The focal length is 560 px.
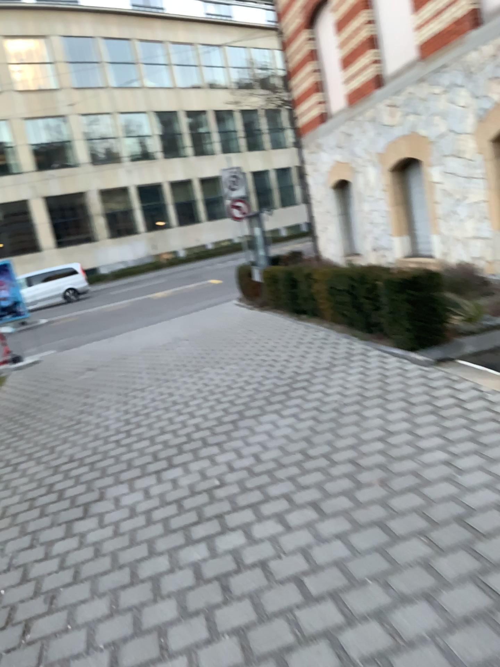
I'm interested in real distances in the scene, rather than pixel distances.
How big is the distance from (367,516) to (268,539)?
0.51 meters

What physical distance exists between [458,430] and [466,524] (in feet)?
3.82

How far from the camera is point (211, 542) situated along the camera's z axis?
288 cm

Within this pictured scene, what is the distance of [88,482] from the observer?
411 centimetres

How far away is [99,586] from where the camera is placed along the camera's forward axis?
2709mm

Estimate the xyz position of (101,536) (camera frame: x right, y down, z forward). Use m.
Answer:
(-0.85, 1.21, 3.22)

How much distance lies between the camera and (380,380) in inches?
193

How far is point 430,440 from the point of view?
11.5 feet

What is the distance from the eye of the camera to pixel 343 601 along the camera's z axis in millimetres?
2176

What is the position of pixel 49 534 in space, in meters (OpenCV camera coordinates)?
(-1.22, 1.27, 3.41)

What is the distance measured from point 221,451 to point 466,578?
7.45ft

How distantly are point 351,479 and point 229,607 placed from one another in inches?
46.3

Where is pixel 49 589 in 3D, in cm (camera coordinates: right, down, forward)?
(-100, 131, 279)

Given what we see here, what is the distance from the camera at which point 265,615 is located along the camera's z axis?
2.21m

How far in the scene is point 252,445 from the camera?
13.6 feet

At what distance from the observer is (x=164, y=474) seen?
3.94 m
